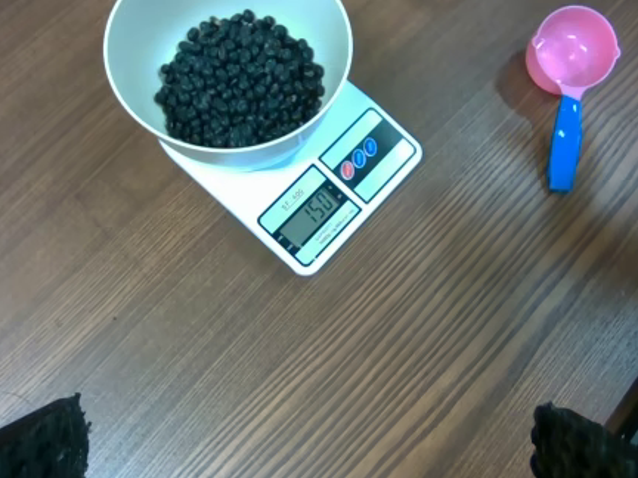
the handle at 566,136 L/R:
right
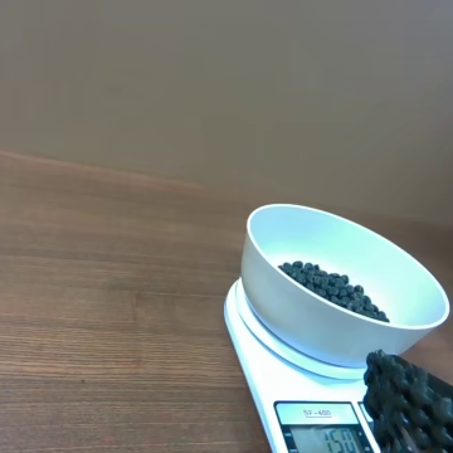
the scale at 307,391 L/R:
right
